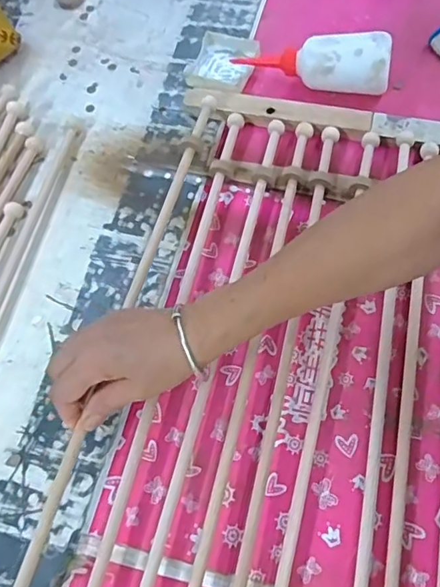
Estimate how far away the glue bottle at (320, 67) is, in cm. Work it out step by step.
Endpoints: (230, 61), (391, 61)
Physical span ≈ 18.6 cm
Span in the image = 391 − 230 = 161 px
Focal length ≈ 510 px
Distance from the camera = focal length × physical span ÷ span in the image = 510 × 18.6 ÷ 161 = 58.9 cm
